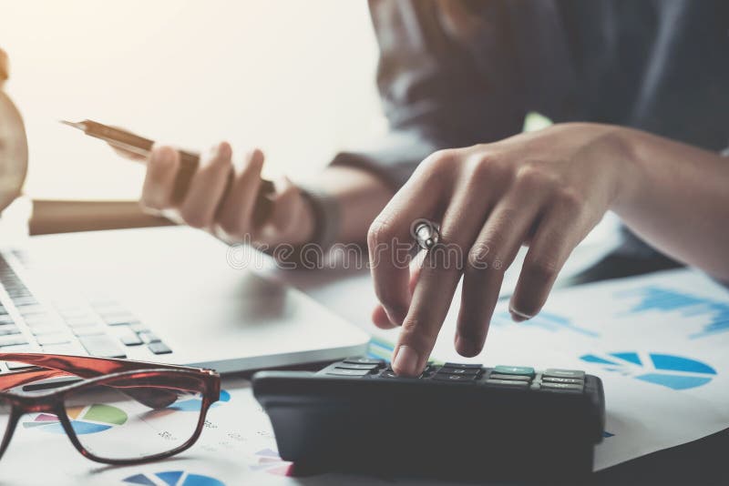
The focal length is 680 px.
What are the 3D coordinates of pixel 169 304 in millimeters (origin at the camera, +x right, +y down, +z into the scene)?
(-136, 43, 471)

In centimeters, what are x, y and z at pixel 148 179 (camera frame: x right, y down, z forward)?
(-18, -5, 55)

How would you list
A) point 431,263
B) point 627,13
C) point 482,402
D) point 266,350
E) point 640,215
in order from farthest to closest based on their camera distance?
point 627,13
point 640,215
point 266,350
point 431,263
point 482,402

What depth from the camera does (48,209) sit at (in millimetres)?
792

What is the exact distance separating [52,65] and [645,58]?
2.29 feet

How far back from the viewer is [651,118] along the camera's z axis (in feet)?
2.53

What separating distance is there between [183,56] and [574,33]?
1.68 ft

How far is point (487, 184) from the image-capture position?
0.36m

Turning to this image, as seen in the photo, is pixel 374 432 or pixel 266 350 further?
pixel 266 350

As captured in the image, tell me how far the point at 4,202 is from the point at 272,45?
1.94 feet

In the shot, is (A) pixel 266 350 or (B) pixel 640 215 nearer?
(A) pixel 266 350

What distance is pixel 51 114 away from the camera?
696 millimetres

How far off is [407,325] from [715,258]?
0.36 meters

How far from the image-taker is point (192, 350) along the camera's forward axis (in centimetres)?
38

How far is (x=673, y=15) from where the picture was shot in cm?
74

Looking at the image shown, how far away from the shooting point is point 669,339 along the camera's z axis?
0.47 m

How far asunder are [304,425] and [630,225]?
0.38 meters

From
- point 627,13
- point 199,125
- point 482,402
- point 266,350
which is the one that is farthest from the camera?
point 199,125

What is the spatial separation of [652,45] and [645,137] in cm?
34

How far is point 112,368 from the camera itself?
1.02ft

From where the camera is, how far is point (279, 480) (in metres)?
0.27

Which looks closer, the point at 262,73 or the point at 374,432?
the point at 374,432

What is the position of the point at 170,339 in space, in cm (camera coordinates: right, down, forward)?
(-11, 6, 39)
